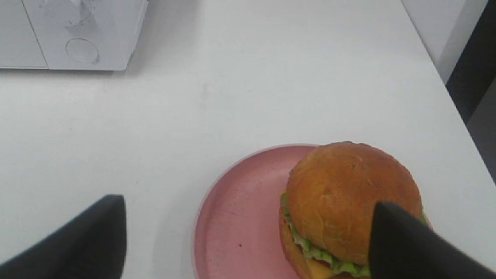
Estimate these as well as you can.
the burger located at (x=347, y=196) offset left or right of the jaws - right by 7 cm
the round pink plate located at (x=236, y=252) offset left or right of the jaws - left by 1 cm
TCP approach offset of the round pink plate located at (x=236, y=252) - 20 cm
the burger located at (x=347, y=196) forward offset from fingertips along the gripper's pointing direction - 16 cm
